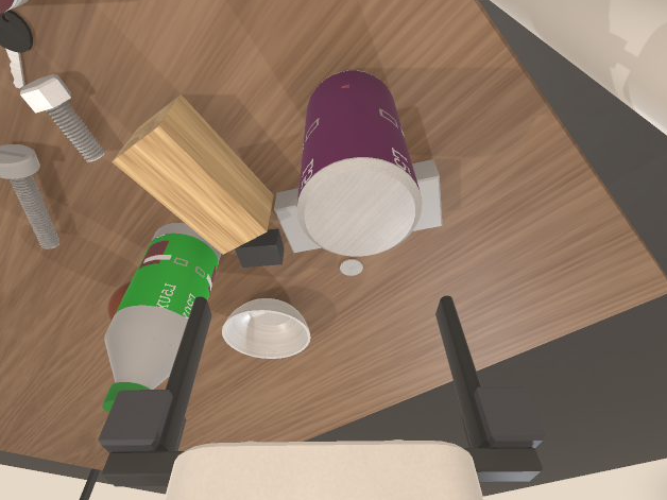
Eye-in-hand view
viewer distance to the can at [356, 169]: 17.7 centimetres
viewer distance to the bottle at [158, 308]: 29.0 centimetres
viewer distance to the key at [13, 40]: 24.4 centimetres
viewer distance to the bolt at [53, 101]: 25.3 centimetres
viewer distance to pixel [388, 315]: 46.6 centimetres
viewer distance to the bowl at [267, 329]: 47.3 centimetres
